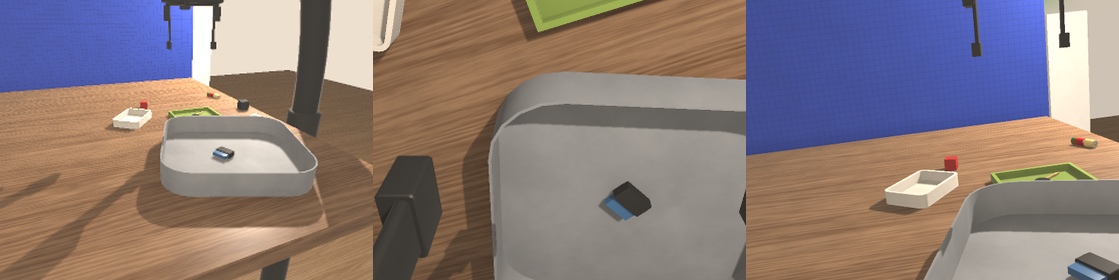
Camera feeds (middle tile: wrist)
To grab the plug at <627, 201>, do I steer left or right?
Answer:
Right.
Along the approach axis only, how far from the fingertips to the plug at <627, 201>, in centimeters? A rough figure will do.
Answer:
Approximately 18 cm.
